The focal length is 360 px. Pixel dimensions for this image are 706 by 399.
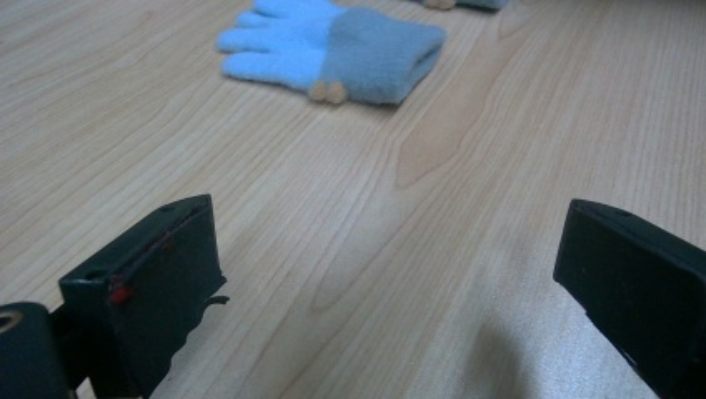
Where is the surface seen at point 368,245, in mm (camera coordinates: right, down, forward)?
(6, 16, 131)

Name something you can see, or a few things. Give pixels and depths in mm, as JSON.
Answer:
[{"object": "mate glove", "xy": [338, 44], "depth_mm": 188}]

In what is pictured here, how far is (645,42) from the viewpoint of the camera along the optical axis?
201 millimetres

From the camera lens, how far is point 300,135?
167 mm

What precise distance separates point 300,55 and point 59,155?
12.5 cm

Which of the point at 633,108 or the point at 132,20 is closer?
the point at 633,108

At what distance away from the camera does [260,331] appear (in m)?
0.11

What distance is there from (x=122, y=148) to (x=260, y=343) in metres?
0.12

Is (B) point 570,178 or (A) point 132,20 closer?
(B) point 570,178

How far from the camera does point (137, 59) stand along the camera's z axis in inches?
8.48

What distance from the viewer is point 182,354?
0.11m

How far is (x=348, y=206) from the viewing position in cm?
14.2

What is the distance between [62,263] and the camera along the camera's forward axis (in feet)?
0.43

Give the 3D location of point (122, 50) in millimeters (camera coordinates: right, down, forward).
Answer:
(-143, -93, 223)

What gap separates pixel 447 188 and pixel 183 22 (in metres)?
0.21

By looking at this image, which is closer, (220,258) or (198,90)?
(220,258)

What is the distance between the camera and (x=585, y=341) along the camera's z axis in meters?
0.11

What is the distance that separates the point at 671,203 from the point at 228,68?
0.691 ft
